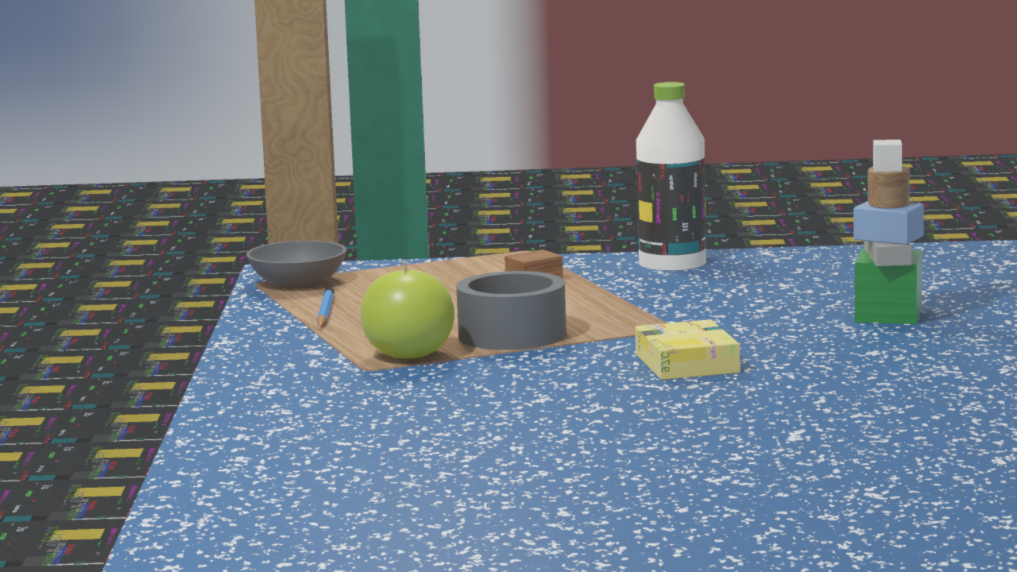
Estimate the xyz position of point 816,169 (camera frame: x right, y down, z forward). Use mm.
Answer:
(835, -316, 6789)

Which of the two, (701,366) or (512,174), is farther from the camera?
(512,174)

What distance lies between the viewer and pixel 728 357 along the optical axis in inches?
82.70

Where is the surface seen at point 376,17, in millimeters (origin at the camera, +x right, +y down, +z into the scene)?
(-277, -563, 5245)

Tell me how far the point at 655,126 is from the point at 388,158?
9.488ft

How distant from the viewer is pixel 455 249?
598.9 centimetres

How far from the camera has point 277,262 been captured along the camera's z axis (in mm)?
2415

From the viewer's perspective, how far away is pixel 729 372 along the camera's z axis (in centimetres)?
210.4

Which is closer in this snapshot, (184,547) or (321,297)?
(184,547)

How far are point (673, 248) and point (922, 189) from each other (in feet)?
13.539

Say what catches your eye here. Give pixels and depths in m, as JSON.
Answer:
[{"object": "cylinder", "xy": [889, 188], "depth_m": 2.228}]

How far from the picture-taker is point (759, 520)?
1.741m

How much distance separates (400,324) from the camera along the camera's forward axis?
2.140 meters

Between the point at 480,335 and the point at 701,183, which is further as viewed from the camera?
the point at 701,183

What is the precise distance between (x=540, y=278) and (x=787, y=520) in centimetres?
57.2

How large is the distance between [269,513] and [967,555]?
49.3cm

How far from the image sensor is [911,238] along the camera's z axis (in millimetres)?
2232

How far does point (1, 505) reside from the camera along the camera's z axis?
4223mm
